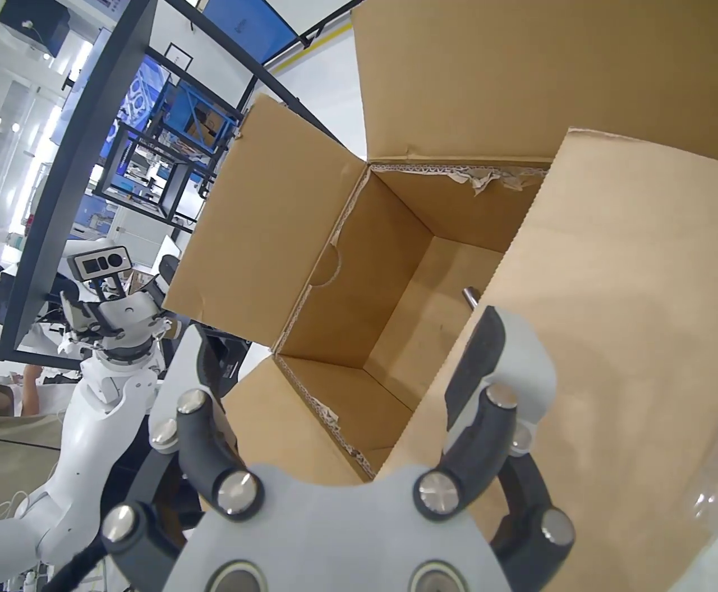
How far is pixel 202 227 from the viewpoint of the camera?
254 mm

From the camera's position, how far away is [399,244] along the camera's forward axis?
336mm

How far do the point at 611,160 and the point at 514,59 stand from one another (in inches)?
3.02

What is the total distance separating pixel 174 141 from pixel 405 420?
11.217 feet

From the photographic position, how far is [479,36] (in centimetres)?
14.7

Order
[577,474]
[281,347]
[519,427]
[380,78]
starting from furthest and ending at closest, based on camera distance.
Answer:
[281,347]
[380,78]
[577,474]
[519,427]

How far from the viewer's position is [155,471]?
0.234ft

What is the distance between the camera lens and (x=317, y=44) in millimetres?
2382

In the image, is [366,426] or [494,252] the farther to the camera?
[494,252]

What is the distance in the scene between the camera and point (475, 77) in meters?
0.161

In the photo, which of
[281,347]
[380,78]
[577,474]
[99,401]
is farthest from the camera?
[99,401]

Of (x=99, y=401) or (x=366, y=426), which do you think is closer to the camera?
(x=366, y=426)

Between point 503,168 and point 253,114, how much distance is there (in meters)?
0.222

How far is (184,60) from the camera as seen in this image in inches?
101.58

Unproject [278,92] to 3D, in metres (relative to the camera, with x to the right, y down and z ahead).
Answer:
(-0.160, -0.439, 0.566)

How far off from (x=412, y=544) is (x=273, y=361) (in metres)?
0.256

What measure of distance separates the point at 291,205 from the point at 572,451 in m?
0.269

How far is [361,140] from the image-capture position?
154.2 cm

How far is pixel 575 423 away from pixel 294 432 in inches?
7.32

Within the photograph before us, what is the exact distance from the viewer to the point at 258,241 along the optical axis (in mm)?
268

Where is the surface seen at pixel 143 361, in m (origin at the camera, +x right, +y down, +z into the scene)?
(-0.302, 0.094, 0.388)

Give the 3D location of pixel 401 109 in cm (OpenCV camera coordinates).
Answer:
(4.0, -15.4, 21.7)

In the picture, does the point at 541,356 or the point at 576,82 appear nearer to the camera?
the point at 541,356
